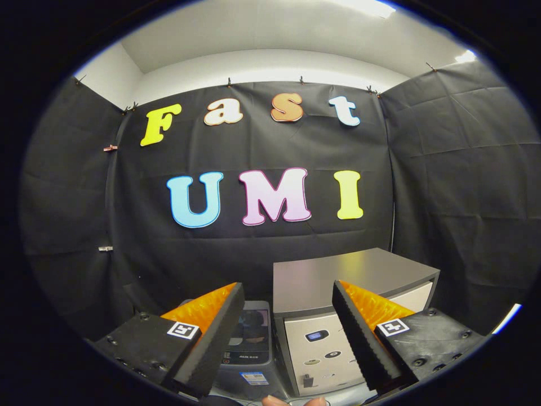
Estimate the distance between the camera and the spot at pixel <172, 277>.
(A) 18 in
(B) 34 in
(B)
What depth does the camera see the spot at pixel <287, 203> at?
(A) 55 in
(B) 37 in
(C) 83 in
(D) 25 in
(B)
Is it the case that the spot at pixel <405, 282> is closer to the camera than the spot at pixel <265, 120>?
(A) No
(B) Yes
(B)
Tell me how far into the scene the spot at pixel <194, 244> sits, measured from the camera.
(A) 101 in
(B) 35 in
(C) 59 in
(B)
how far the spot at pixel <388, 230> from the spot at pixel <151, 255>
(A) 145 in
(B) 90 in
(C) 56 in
(C)
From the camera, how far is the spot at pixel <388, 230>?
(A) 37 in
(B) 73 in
(A)
